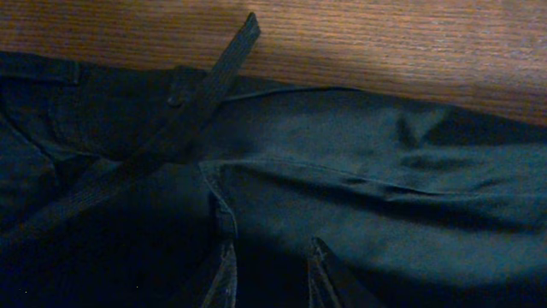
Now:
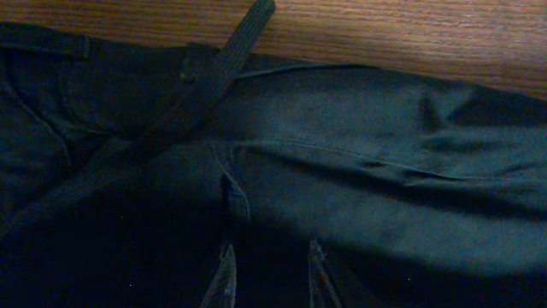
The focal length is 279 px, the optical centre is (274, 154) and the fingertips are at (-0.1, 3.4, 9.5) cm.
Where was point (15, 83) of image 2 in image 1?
[4, 108]
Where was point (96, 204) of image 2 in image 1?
[82, 225]
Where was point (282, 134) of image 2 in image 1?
[267, 154]
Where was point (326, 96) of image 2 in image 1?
[308, 117]
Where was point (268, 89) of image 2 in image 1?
[253, 111]
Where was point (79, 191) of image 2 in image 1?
[70, 210]
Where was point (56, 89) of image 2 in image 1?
[45, 114]
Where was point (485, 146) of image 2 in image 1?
[458, 163]
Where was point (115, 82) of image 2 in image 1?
[105, 107]
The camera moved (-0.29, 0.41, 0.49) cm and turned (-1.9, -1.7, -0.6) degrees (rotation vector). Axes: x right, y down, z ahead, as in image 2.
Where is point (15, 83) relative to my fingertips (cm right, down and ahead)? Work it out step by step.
Same point in image 1: (4, 108)
Lens distortion: small
Corrected for the turn = (4, 108) rotated by (1.9, 1.7, 0.6) degrees = (19, 97)
Shift in y = 97 - 83 = 14 px
Pixels from centre = 97 - 154 = -57 px
Depth = (focal length * move down - pixels from centre * move ahead) / shift = (279 * 0.41 - (-57) * 0.49) / 14 = (114.39 - (-27.93)) / 14 = 142.32 / 14 = 10.2 cm
Right of the camera = (x - centre x) * depth / focal length = (15 - 274) * 10.2 / 279 = -9.5 cm
Down from the camera = (y - centre y) * depth / focal length = (83 - 154) * 10.2 / 279 = -2.6 cm
From the fingertips = (right, down, depth) - fingertips = (-9.5, -2.6, 10.2) - (-0.1, 3.4, 9.5) = (-9.4, -6.0, 0.7) cm
Would the fingertips close on that exact spot? no
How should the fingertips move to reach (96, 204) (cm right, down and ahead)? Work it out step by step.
Same point in image 1: (82, 225)
Lens distortion: small
Corrected for the turn = (82, 225) rotated by (1.9, 1.7, 0.6) degrees = (95, 212)
Shift in y = 212 - 204 = 8 px, too small to triangulate
Depth ~ 14.1 cm
Right of the camera = (x - centre x) * depth / focal length = (96 - 274) * 14.1 / 279 = -9.0 cm
Down from the camera = (y - centre y) * depth / focal length = (204 - 154) * 14.1 / 279 = 2.5 cm
From the fingertips = (right, down, depth) - fingertips = (-9.0, 2.5, 14.1) - (-0.1, 3.4, 9.5) = (-8.9, -0.9, 4.6) cm
Would the fingertips close on that exact spot? no
